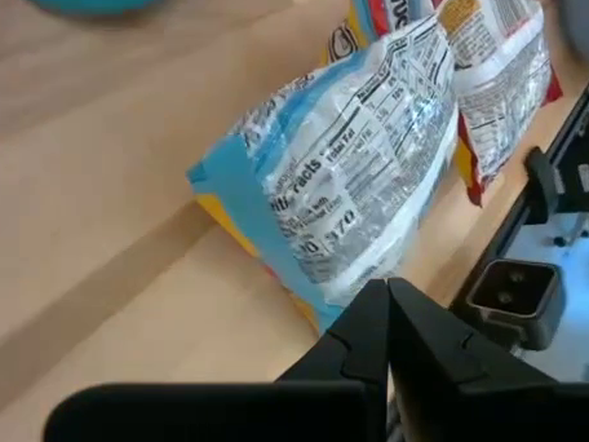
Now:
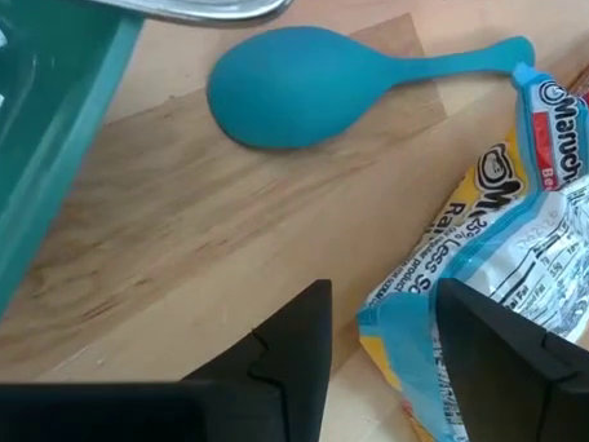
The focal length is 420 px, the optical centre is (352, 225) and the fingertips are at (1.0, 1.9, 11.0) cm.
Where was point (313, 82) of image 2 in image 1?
out of view
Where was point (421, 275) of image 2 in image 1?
[250, 130]
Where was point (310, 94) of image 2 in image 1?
out of view
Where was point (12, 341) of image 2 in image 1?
out of view
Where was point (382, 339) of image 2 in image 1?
[217, 194]
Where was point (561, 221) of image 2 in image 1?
[381, 66]
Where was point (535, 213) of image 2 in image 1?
[360, 65]
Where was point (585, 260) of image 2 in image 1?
[417, 110]
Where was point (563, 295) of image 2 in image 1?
[398, 143]
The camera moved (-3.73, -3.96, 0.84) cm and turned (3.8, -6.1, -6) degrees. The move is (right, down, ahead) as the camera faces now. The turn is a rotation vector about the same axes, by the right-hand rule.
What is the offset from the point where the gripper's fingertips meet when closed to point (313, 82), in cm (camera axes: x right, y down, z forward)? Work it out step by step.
Match in image 1: out of view, so can't triangulate
Estimated depth ≈ 12.8 cm
Right of the camera = (x - centre x) × depth / focal length = (313 - 352) × 12.8 / 420 = -1.2 cm
Down from the camera = (y - centre y) × depth / focal length = (82 - 225) × 12.8 / 420 = -4.4 cm
Offset = (right, down, depth) - fingertips = (-1.2, -4.4, 12.8) - (1.0, 1.9, 11.0) = (-2.2, -6.3, 1.8) cm
If I closed now, would that point be between the fingertips? no
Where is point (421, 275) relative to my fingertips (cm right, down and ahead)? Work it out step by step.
Match in image 1: (250, 130)
Lens distortion: small
With the camera's turn undone = (250, 130) rotated by (-3.8, 6.1, 6) degrees = (306, 153)
Parallax in y = 153 - 275 = -122 px
Pixels from centre = 153 - 225 = -72 px
Depth = (focal length × move down - pixels from centre × move ahead) / parallax = (420 × (-3.96) - (-72) × 0.84) / (-122) = (-1663.2 - (-60.48)) / (-122) = -1602.72 / (-122) = 13.1 cm
Right of the camera = (x - centre x) × depth / focal length = (421 - 352) × 13.1 / 420 = 2.2 cm
Down from the camera = (y - centre y) × depth / focal length = (275 - 225) × 13.1 / 420 = 1.6 cm
Offset = (right, down, depth) - fingertips = (2.2, 1.6, 13.1) - (1.0, 1.9, 11.0) = (1.2, -0.3, 2.1) cm
If I closed now, would that point be between the fingertips? no
